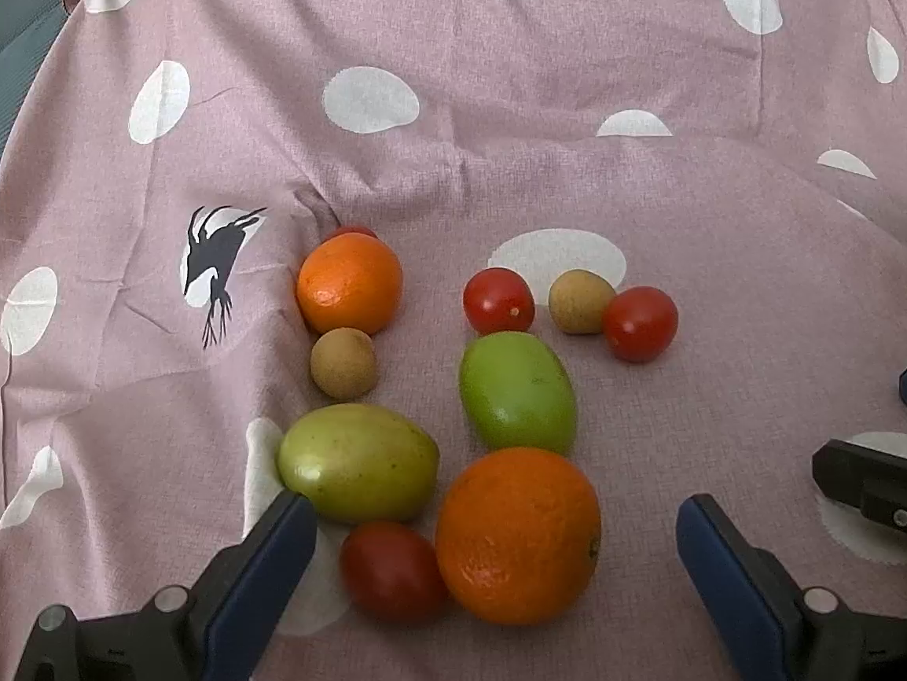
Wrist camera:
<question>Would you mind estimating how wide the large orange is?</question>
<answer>About 1.5 inches.</answer>
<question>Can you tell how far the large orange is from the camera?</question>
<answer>About 3.8 inches.</answer>
